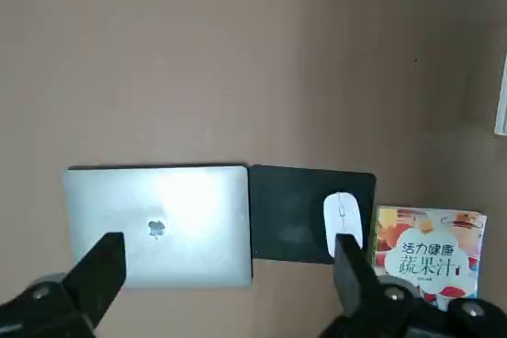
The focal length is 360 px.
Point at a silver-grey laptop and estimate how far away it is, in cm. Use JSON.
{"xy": [183, 218], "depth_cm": 58.7}
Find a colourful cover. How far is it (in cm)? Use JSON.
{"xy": [426, 246], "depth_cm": 58.1}
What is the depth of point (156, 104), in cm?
57.4
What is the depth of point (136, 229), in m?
0.593
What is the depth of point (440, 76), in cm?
55.5
